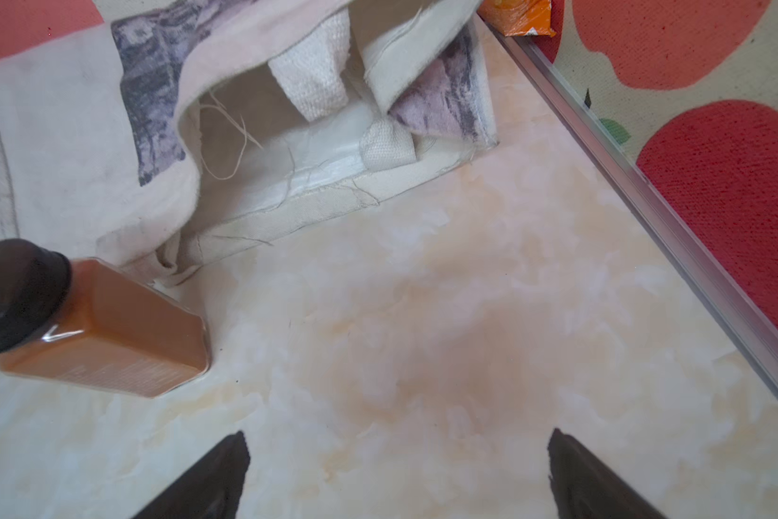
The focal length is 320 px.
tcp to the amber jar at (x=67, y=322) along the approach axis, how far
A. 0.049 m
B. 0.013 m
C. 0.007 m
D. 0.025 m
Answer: A. 0.049 m
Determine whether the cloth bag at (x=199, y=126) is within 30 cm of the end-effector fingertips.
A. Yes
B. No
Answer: A. Yes
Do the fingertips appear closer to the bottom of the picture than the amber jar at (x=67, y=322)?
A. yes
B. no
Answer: A. yes
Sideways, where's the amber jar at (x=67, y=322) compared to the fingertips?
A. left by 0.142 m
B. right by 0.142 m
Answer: A. left by 0.142 m
